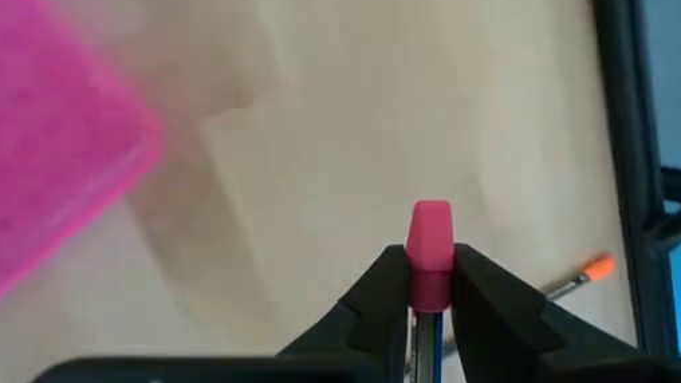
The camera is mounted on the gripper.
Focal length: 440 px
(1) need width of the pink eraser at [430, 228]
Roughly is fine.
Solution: 10 millimeters
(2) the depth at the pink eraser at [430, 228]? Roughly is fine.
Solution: 101 millimeters
